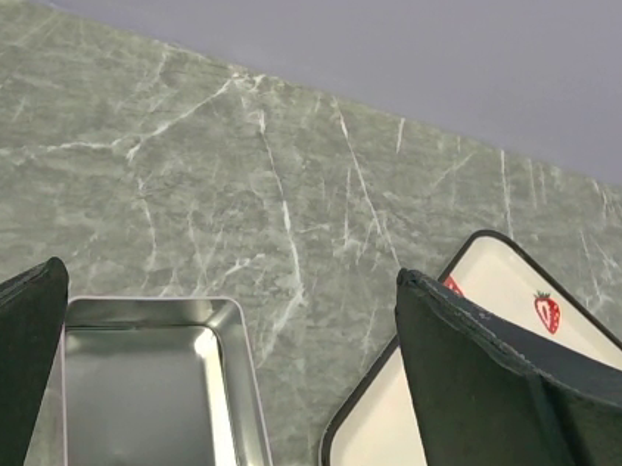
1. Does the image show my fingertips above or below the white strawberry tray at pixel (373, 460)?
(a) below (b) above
b
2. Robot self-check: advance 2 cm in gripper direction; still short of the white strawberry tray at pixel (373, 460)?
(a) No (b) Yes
b
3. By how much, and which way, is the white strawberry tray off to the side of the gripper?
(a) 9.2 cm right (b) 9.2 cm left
a
